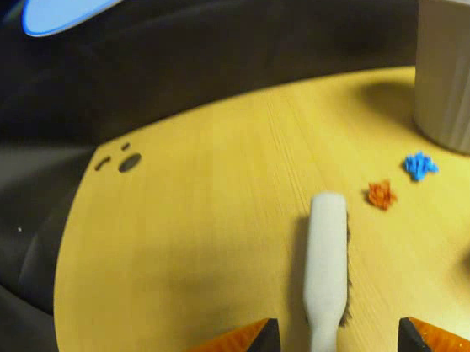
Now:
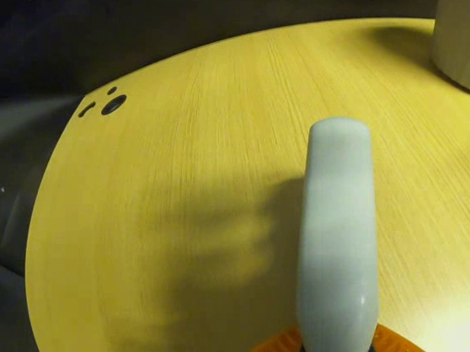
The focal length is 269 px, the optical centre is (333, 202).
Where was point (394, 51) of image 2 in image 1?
[379, 110]
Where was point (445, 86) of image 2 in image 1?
[424, 144]
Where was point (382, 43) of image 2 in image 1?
[368, 102]
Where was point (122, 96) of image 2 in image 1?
[136, 154]
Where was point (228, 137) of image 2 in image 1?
[237, 200]
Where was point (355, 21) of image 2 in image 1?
[344, 77]
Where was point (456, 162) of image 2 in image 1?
[431, 218]
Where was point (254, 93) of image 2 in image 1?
[256, 156]
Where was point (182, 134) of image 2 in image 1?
[195, 194]
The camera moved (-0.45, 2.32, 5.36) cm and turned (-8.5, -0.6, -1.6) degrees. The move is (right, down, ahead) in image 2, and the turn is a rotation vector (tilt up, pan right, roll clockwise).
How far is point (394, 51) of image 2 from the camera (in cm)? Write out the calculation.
In image 1: (379, 110)
Lens distortion: too large to triangulate
Estimated depth ≈ 34.9 cm
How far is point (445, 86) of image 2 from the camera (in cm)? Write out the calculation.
In image 1: (424, 144)
Lens distortion: too large to triangulate
Estimated depth ≈ 30.5 cm
